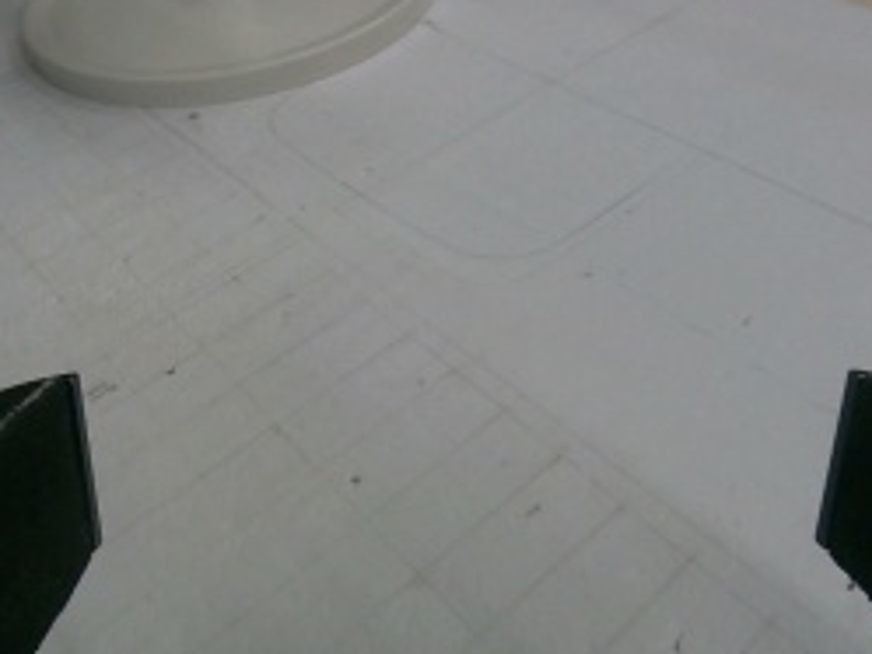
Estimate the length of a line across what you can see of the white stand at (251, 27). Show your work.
Actual size ≈ 18.5 cm
Endpoints: (26, 27), (407, 27)
Size in pixels = 407 − 26 = 381 px
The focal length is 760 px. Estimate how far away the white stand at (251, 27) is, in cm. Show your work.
Distance = focal length × actual size / size in pixels = 760 × 18.5 / 381 = 36.9 cm
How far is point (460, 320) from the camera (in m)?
0.226
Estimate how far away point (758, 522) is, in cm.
17.5
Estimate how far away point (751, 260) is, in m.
0.229
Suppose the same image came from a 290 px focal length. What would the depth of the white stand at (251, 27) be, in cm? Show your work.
Distance = focal length × actual size / size in pixels = 290 × 18.5 / 381 = 14.1 cm
